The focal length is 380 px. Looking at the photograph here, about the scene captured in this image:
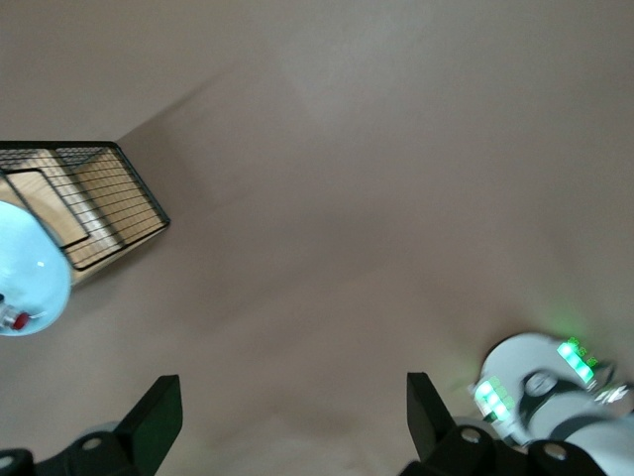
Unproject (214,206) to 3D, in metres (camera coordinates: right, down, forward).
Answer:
(-0.175, -0.055, 0.640)

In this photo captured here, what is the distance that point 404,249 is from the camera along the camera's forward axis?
25.41 inches

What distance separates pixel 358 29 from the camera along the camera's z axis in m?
0.557

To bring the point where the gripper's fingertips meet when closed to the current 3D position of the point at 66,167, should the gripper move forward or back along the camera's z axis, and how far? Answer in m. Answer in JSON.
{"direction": "forward", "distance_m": 0.318}

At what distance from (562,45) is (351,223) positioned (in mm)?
403

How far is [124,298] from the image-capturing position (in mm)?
693

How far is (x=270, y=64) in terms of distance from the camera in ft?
1.889

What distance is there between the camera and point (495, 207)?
0.619 m

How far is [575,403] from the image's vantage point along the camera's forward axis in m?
0.536

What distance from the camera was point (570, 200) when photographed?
24.02 inches

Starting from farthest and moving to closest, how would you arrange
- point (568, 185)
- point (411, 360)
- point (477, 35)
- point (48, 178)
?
point (411, 360)
point (568, 185)
point (477, 35)
point (48, 178)

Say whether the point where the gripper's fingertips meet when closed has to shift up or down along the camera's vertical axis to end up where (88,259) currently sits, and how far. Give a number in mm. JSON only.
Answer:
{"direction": "up", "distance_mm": 35}

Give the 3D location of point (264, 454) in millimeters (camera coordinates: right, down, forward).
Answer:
(-111, 436, 772)

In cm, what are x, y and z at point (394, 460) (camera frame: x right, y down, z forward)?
(15.1, 44.3, 76.2)

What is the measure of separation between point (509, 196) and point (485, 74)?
191 millimetres

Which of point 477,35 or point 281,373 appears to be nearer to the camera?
point 477,35

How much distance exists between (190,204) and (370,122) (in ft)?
1.060

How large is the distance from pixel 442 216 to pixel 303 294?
0.269 m

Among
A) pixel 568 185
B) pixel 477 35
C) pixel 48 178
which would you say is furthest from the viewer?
pixel 568 185

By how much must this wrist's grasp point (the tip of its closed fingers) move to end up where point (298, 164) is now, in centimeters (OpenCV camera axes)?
(-2.3, -18.0, 45.1)

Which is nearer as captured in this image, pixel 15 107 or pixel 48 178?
pixel 48 178

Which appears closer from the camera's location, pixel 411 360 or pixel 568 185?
pixel 568 185

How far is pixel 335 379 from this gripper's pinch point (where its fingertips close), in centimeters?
59.2

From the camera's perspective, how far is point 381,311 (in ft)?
2.223

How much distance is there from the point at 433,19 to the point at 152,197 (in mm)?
512

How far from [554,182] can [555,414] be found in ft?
1.127

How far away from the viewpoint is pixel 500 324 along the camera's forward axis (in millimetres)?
675
